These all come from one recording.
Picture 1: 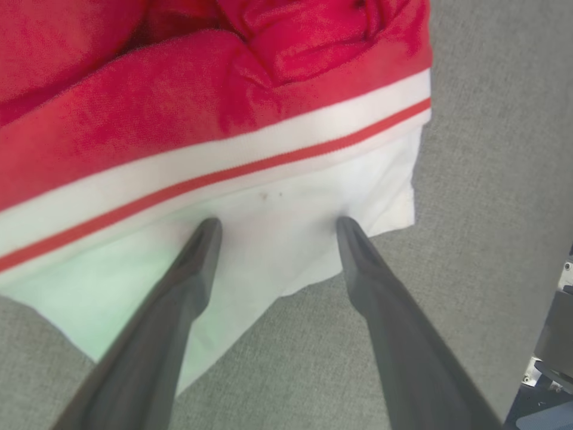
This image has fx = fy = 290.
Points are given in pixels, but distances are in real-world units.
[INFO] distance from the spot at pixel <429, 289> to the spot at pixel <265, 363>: 3.3 in
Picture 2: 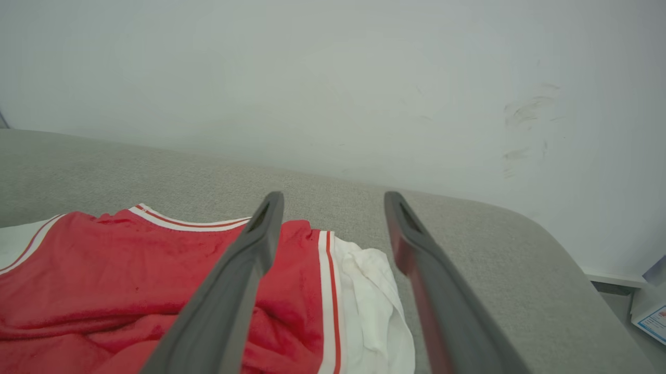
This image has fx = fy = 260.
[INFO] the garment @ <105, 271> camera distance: 8.3 in
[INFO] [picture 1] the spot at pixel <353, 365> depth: 5.4 in
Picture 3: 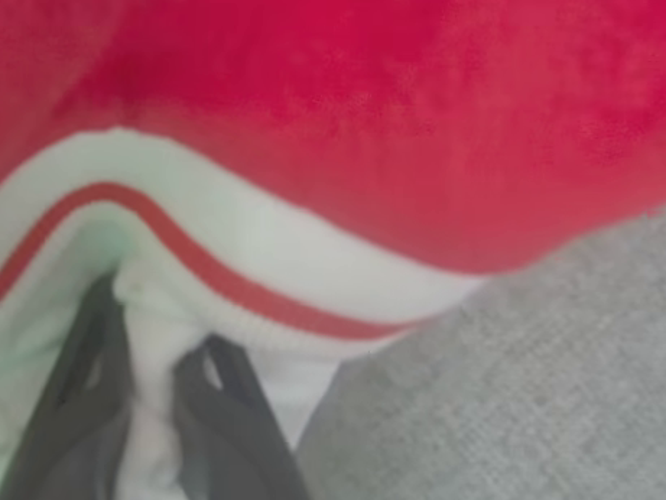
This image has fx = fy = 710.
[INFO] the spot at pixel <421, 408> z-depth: 4.4 in
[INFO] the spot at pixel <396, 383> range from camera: 4.3 in
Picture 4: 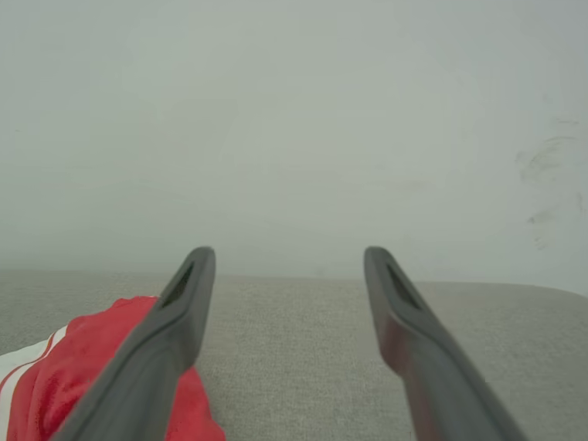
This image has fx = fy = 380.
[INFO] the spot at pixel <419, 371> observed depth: 2.8 in
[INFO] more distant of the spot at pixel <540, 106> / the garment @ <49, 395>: the spot at pixel <540, 106>
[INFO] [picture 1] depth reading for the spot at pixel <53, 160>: 3.3 in
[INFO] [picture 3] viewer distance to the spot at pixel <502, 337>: 4.5 in
